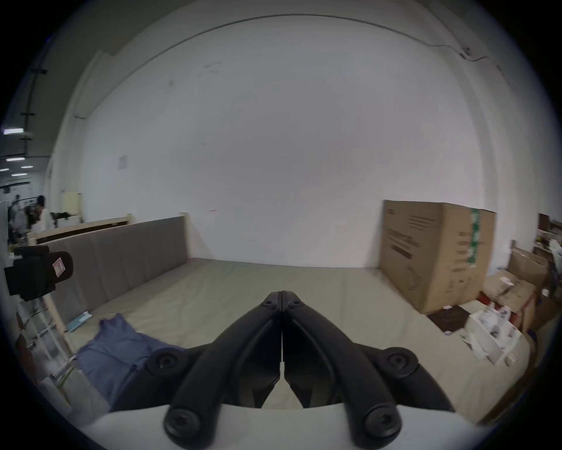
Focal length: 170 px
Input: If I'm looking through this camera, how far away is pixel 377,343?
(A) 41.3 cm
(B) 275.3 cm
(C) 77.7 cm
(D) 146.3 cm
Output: (A) 41.3 cm
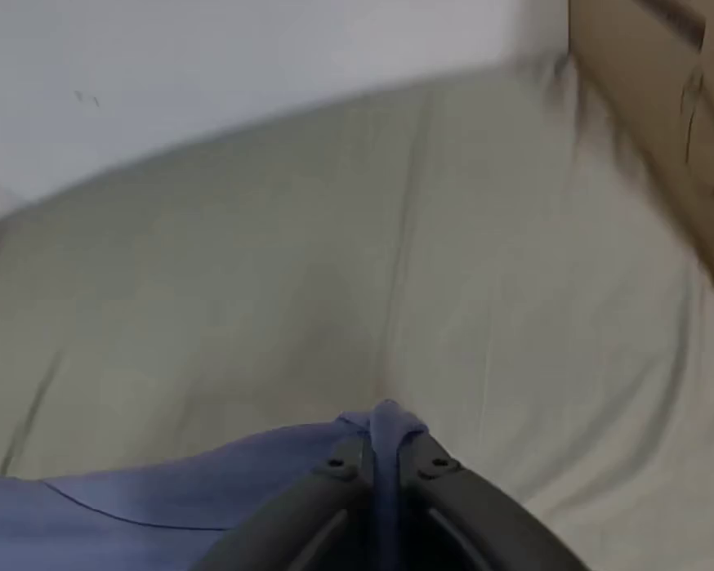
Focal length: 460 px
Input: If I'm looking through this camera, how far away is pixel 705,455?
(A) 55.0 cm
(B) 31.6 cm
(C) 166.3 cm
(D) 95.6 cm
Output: (B) 31.6 cm
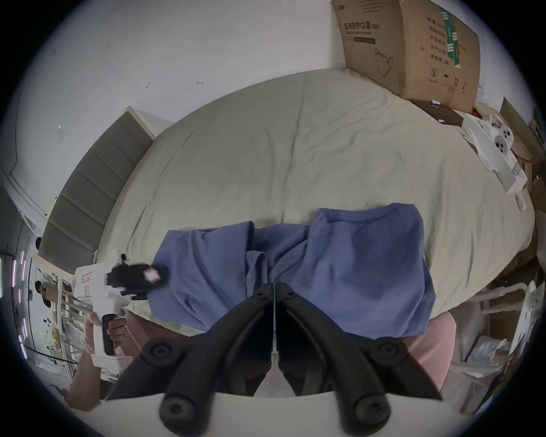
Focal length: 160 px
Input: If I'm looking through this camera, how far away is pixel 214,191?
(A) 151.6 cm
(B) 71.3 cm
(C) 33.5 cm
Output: (C) 33.5 cm
